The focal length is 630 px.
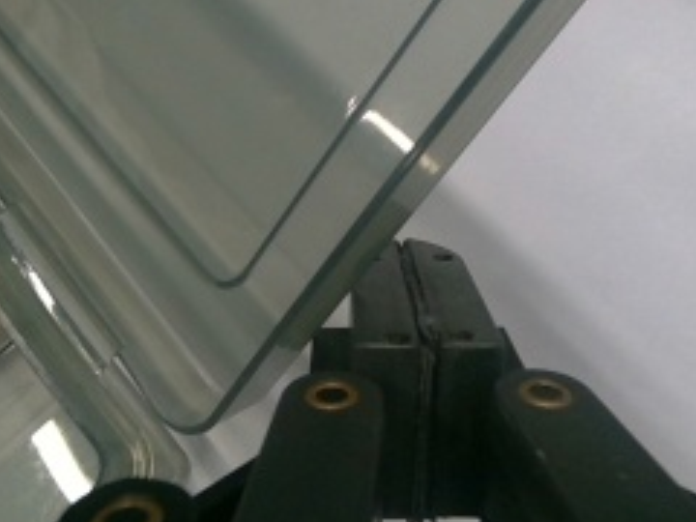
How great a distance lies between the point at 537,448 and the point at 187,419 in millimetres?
58

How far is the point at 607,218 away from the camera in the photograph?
0.455 feet

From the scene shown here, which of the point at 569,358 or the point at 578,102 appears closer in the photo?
the point at 569,358

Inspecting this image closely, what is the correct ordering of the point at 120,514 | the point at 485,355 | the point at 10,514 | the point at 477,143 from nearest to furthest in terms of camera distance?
the point at 120,514, the point at 485,355, the point at 10,514, the point at 477,143

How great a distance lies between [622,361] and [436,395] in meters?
0.068

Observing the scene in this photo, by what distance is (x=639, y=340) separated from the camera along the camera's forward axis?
12.9cm

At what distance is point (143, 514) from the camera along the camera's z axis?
0.055 metres

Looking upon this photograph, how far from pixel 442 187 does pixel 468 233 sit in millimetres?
12

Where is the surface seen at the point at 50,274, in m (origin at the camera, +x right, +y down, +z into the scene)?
(-0.048, 0.002, 0.101)

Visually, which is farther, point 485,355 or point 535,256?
point 535,256

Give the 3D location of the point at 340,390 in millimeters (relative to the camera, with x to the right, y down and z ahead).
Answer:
(-1, 15, 72)

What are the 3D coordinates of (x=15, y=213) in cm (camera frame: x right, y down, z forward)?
(-5.6, -0.8, 10.7)

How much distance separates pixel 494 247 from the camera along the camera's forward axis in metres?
0.137

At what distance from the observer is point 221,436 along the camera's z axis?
107mm

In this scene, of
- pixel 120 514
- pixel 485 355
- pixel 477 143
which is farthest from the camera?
pixel 477 143

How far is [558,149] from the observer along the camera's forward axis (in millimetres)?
145

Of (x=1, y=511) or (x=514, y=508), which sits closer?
(x=514, y=508)

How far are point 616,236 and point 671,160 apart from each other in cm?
2.4

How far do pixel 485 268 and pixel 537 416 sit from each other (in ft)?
0.236

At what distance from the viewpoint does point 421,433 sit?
77 millimetres

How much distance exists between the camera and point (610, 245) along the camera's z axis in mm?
137

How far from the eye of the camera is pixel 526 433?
0.207 feet

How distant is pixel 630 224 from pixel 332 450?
0.103 metres
